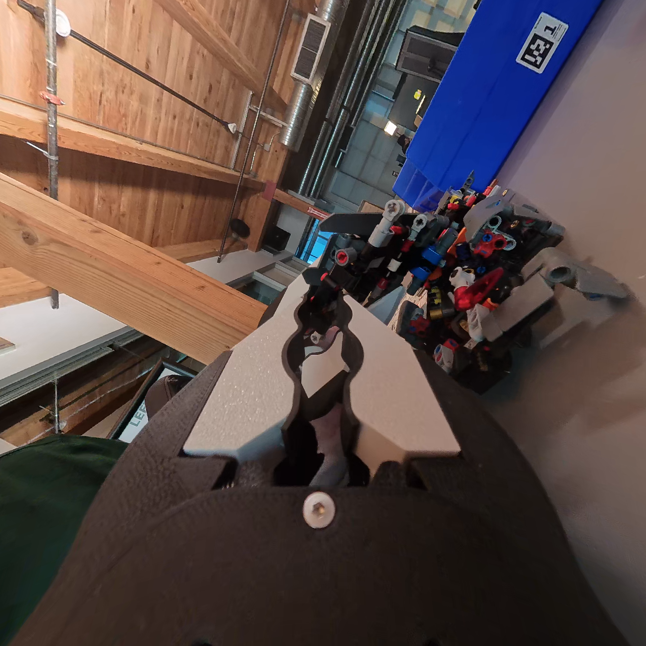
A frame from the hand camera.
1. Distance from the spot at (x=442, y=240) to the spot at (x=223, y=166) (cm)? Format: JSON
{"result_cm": 503.7}
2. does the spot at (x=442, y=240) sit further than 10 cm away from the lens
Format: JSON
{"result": true}
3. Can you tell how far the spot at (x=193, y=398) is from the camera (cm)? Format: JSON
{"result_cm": 7.6}
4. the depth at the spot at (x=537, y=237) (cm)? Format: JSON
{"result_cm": 16.3}
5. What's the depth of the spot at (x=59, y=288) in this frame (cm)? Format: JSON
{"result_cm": 75.0}
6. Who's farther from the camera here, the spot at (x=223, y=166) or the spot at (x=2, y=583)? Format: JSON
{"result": "spot at (x=223, y=166)"}
